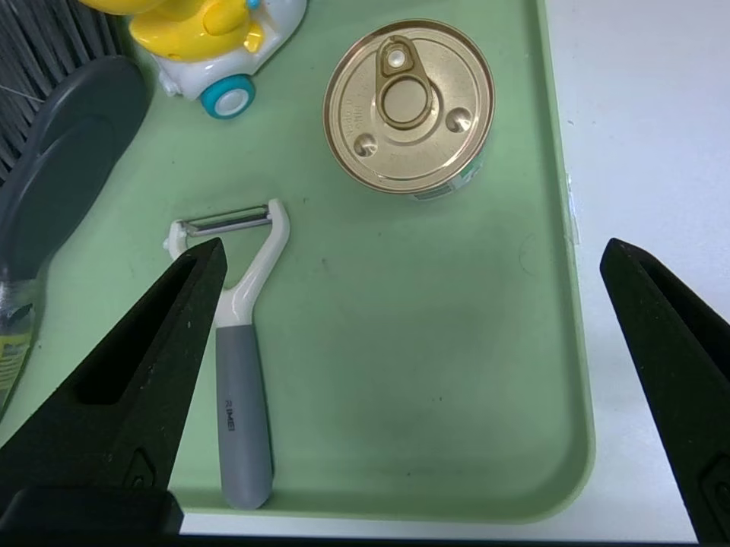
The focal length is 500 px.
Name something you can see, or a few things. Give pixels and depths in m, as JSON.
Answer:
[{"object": "peeler", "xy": [236, 333], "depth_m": 0.236}, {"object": "can", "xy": [409, 105], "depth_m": 0.188}]

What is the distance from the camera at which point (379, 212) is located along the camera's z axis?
0.23 m

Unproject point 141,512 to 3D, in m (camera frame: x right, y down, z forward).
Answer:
(-0.028, 0.030, 0.061)

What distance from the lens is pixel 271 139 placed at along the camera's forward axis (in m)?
0.25

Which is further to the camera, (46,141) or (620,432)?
(46,141)

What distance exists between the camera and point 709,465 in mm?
82

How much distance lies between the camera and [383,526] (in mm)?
225

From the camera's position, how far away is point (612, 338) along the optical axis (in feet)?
0.67

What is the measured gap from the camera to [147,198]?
26.7 centimetres

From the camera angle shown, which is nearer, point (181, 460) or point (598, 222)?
point (598, 222)

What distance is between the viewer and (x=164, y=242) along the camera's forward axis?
259 mm

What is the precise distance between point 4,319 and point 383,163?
21.8 cm

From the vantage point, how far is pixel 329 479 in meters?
0.23

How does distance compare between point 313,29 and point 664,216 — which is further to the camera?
point 313,29

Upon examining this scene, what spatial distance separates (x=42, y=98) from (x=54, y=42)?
0.03 meters

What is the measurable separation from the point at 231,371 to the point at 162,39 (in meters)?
0.14

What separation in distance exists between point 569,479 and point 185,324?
0.18m

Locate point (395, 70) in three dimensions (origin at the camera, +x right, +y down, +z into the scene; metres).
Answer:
(0.012, -0.077, 0.189)
